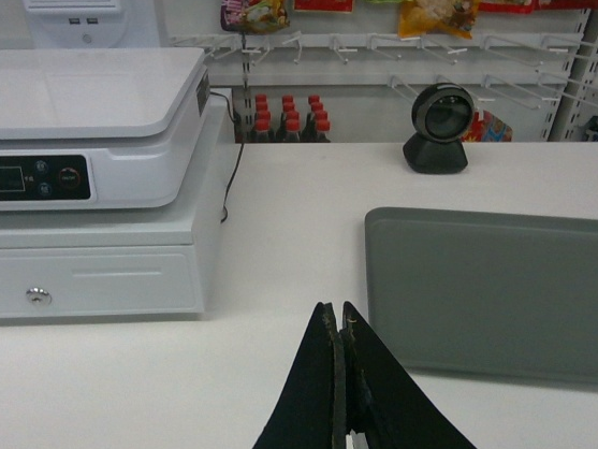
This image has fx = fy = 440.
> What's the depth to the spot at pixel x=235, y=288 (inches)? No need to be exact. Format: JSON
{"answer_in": 18}
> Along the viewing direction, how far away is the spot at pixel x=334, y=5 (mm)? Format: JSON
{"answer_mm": 1026}
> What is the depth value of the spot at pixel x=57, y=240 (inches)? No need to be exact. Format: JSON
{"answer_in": 14}
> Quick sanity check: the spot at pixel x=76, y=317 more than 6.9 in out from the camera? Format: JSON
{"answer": true}
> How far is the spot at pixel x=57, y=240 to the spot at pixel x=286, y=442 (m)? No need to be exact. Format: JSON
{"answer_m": 0.35}
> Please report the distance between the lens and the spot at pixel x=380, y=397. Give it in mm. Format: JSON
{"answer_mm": 71}
